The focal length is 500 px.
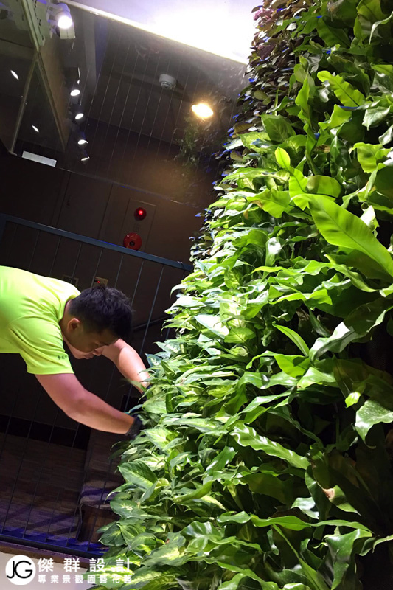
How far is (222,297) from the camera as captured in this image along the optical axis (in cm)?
101

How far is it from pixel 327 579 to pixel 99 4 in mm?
4069

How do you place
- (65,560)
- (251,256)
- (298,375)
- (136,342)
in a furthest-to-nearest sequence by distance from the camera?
(136,342), (65,560), (251,256), (298,375)

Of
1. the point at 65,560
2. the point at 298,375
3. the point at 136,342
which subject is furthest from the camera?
the point at 136,342

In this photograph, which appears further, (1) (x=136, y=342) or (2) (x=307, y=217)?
(1) (x=136, y=342)

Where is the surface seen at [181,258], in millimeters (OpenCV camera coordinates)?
(-120, -296, 4086)

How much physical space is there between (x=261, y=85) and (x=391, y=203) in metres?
1.69

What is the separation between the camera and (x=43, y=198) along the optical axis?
12.9 feet

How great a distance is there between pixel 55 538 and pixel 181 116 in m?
3.08

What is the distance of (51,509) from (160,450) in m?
1.75

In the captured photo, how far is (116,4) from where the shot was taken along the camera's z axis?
3682 millimetres

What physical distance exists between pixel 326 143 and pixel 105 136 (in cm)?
328

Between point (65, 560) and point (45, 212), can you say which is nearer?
point (65, 560)

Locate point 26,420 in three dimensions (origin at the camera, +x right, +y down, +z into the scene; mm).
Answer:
(-1102, 817, 3271)

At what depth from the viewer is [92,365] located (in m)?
3.44

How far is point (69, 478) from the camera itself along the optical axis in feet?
10.1

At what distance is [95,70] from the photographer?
382cm

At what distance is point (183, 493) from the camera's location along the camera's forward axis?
0.95m

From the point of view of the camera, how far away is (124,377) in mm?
3127

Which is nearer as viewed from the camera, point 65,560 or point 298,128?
point 298,128

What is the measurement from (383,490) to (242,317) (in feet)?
1.18

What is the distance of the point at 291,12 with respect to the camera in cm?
198

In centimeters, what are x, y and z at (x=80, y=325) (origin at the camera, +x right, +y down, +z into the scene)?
(-53, 14, 227)
